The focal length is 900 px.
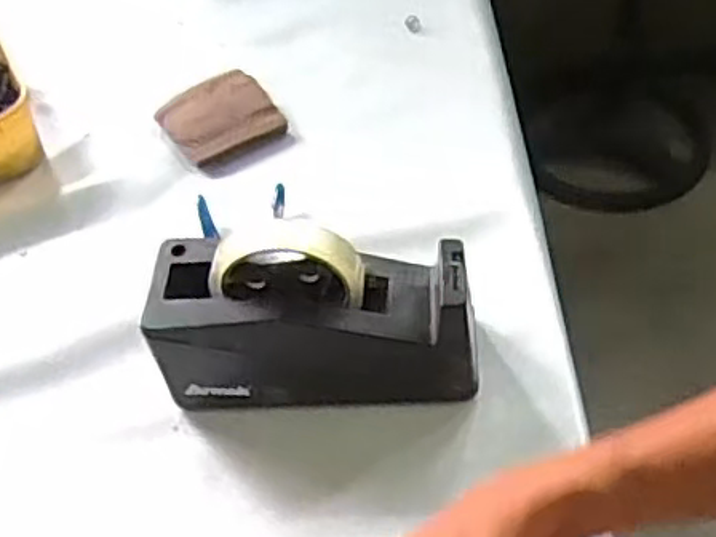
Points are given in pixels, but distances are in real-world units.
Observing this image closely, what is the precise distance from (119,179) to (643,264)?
1.30 m

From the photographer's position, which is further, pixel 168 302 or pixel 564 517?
pixel 168 302

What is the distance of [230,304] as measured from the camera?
55.9 cm

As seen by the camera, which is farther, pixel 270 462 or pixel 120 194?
pixel 120 194

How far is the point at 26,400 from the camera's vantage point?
2.111 ft

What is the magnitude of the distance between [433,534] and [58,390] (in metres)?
0.39

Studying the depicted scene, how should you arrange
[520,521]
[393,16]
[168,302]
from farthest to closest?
1. [393,16]
2. [168,302]
3. [520,521]

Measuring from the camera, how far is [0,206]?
2.515ft

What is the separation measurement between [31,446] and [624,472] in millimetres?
439

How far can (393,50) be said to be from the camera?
35.04 inches

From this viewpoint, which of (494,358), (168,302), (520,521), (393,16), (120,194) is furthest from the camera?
(393,16)

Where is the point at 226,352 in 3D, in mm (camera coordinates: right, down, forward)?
(-82, 52, 565)

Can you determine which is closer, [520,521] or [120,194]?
[520,521]

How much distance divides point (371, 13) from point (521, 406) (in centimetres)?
47.0

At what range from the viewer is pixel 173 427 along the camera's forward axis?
2.018 feet

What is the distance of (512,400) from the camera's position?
0.59 metres

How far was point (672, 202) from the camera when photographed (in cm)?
191.7

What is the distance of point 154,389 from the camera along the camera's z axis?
63.3 centimetres

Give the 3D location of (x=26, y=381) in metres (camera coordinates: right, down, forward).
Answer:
(-0.233, 0.079, 0.647)

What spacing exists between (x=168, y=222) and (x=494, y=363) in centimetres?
30.5

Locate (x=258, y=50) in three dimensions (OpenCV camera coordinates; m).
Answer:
(-0.099, -0.218, 0.906)

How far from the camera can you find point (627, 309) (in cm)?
175.8
